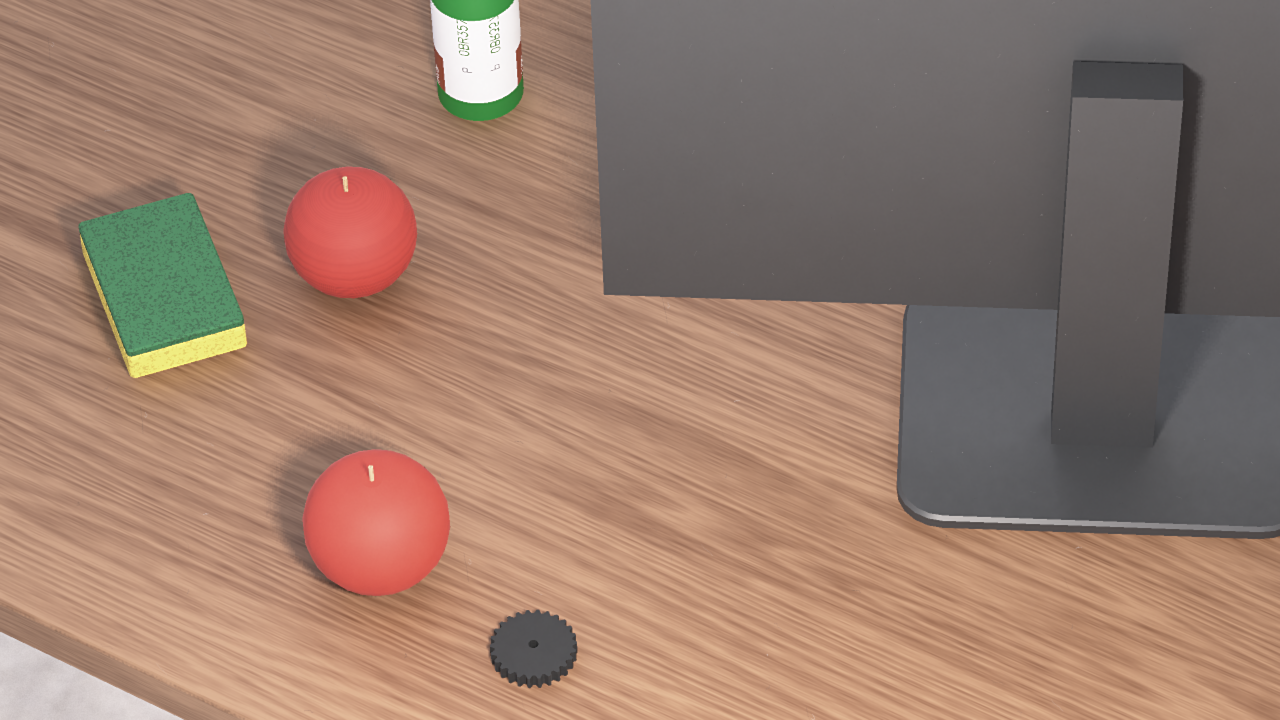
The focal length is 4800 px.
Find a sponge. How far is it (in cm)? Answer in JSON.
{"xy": [162, 285], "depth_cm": 267.5}
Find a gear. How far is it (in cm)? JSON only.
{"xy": [533, 648], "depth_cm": 252.3}
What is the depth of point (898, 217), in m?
2.51
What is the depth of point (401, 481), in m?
2.52
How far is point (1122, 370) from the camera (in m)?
2.55
